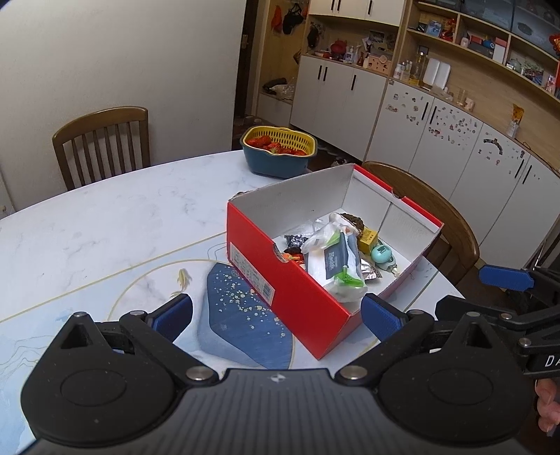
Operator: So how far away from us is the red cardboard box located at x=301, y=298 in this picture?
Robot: It's 27.5 centimetres away.
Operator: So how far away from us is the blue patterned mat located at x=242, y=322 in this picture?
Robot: It's 32.3 centimetres away.
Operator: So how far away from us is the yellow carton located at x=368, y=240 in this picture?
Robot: It's 40.8 centimetres away.
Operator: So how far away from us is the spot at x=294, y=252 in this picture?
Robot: It's 39.3 centimetres away.
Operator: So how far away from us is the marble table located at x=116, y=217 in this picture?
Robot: It's 43.1 centimetres away.
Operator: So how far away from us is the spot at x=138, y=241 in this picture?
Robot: It's 39.8 centimetres away.
